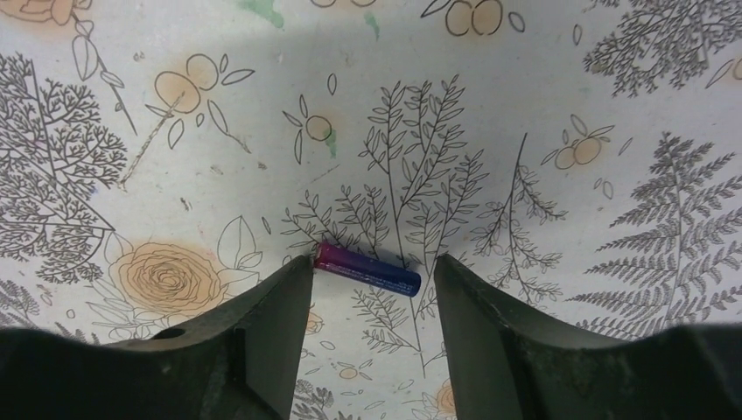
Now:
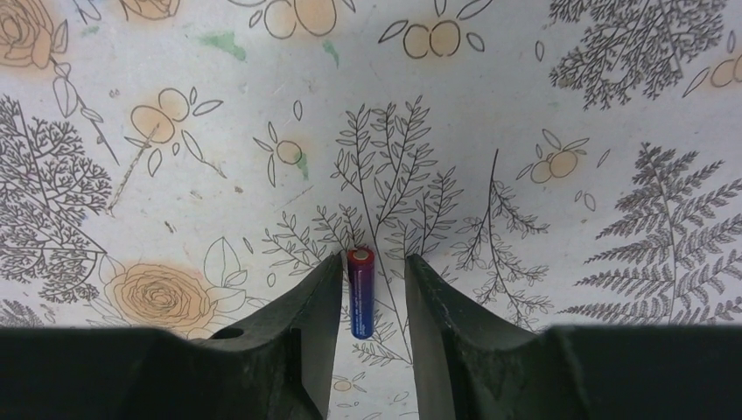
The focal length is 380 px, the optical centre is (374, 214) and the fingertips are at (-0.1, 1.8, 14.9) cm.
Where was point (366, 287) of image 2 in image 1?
[383, 271]
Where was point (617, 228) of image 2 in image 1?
[630, 217]
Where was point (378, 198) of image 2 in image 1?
[404, 179]
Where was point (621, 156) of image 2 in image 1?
[642, 144]
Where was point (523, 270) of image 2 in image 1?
[538, 257]
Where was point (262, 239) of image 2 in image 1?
[281, 219]
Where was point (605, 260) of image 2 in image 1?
[615, 248]
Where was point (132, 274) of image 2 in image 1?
[140, 253]
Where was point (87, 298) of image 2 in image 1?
[89, 279]
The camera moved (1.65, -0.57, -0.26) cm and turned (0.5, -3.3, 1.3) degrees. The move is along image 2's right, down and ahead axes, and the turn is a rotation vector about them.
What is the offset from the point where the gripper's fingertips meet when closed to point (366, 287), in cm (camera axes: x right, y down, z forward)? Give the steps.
Same point in image 1: (383, 271)
Lens distortion: small
Without the rotation = (383, 271) rotated by (-0.5, 3.3, -1.3) degrees = (406, 274)
Shift in x = 406 - 366 = 40 px
Pixels from centre = 406 - 374 = 32 px
Depth = (focal length · move right - pixels from centre · move ahead) / shift = (380 · 1.65 - 32 · (-0.26)) / 40 = (627 - (-8.32)) / 40 = 635.32 / 40 = 15.9 cm
Right of the camera = (x - centre x) · depth / focal length = (366 - 374) · 15.9 / 380 = -0.3 cm
Down from the camera = (y - centre y) · depth / focal length = (287 - 214) · 15.9 / 380 = 3.1 cm
Offset = (right, down, depth) - fingertips = (-0.3, 3.1, 15.9) - (-0.1, 1.8, 14.9) = (-0.2, 1.3, 1.0) cm
If I closed now, would that point be between the fingertips? maybe
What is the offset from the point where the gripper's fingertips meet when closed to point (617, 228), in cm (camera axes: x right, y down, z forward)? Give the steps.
Same point in image 1: (630, 217)
Lens distortion: small
Without the rotation = (630, 217) rotated by (-0.5, 3.3, -1.3) degrees = (663, 214)
Shift in x = 663 - 617 = 46 px
Pixels from centre = 663 - 374 = 289 px
Depth = (focal length · move right - pixels from centre · move ahead) / shift = (380 · 1.65 - 289 · (-0.26)) / 46 = (627 - (-75.14)) / 46 = 702.14 / 46 = 15.3 cm
Right of the camera = (x - centre x) · depth / focal length = (617 - 374) · 15.3 / 380 = 9.8 cm
Down from the camera = (y - centre y) · depth / focal length = (228 - 214) · 15.3 / 380 = 0.6 cm
Offset = (right, down, depth) - fingertips = (9.8, 0.6, 15.3) - (-0.1, 1.8, 14.9) = (9.9, -1.2, 0.4) cm
If I closed now, would that point be between the fingertips? no
